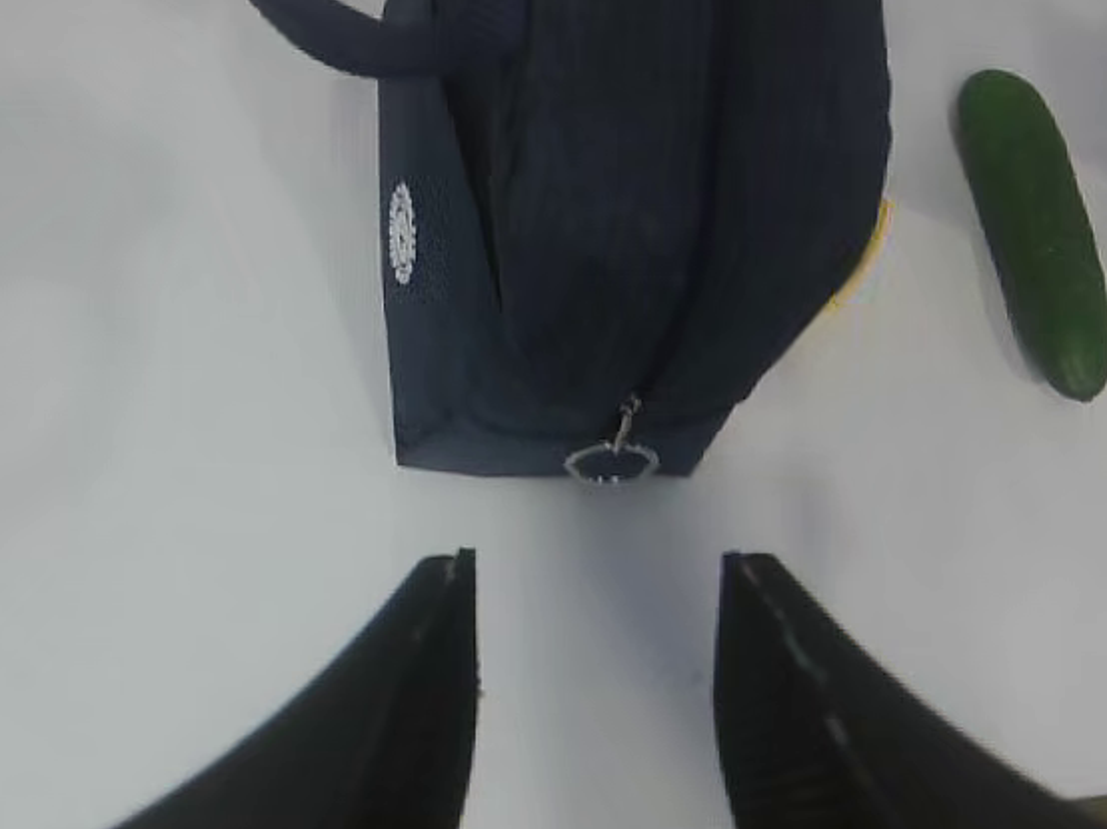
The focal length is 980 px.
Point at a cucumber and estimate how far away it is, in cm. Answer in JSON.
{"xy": [1012, 144], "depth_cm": 47.1}
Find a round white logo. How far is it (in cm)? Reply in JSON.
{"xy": [400, 208], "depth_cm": 33.4}
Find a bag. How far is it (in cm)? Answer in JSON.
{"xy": [634, 114], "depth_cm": 21.8}
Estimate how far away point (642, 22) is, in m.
0.212
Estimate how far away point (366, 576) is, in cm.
36.8
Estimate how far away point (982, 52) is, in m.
0.528
